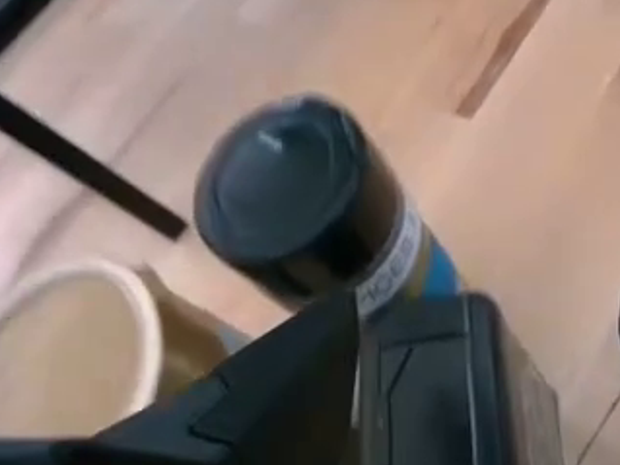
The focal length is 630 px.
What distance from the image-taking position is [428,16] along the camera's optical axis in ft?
0.977

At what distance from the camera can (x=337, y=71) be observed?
309 millimetres

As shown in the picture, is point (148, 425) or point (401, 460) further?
point (401, 460)

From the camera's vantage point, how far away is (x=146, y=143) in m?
0.352

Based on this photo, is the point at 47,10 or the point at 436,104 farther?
the point at 47,10

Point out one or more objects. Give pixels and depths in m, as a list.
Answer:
- tin (451, 417): 0.127 m
- black-topped jar (310, 201): 0.138 m

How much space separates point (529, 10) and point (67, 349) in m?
0.231

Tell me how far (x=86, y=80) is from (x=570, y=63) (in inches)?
11.48

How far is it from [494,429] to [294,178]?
0.068m

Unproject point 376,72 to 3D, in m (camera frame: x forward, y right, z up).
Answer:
(0.296, 0.032, 0.076)

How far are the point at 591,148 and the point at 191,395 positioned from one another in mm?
200

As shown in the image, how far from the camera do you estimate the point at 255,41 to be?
1.148ft

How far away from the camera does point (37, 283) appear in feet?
0.509

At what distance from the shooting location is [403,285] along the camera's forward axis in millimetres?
157

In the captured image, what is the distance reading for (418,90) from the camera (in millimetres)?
279

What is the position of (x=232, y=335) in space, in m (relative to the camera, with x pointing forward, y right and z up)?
(0.159, -0.018, -0.025)

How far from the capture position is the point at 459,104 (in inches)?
10.41
